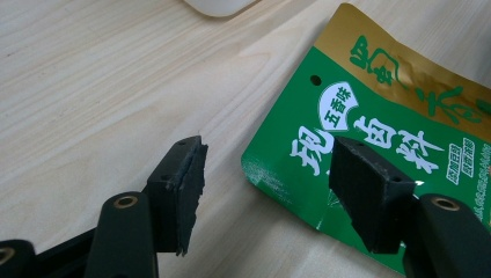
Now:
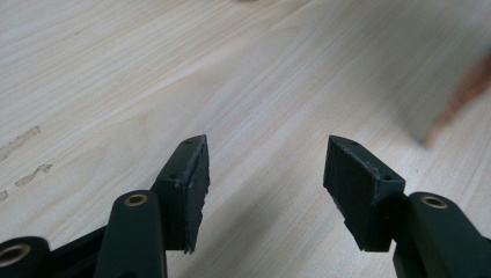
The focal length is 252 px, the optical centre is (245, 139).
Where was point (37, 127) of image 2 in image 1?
out of view
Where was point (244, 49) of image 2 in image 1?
[210, 77]
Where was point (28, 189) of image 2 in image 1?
out of view
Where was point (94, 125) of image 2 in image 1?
[22, 172]
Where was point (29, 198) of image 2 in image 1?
out of view
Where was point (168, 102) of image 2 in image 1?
[117, 142]
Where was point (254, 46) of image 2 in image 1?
[220, 74]
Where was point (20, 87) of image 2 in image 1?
out of view
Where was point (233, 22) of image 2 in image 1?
[198, 46]
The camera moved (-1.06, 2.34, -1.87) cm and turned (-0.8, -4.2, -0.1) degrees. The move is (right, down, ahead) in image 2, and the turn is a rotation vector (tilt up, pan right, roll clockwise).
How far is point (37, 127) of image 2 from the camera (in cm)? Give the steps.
Same point in image 1: out of view, so can't triangulate
Depth: about 15.0 cm
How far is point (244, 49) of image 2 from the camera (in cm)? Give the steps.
Same point in image 1: (210, 77)
Lens distortion: small
Without the rotation = (210, 77) rotated by (0.8, 4.2, 0.1) degrees = (229, 74)
Parallax in y = 74 - 49 = 25 px
Pixels from centre = 74 - 139 = -65 px
Depth = (focal length * move down - pixels from centre * move ahead) / parallax = (252 * 2.34 - (-65) * (-1.87)) / 25 = (589.68 - 121.55) / 25 = 468.13 / 25 = 18.7 cm
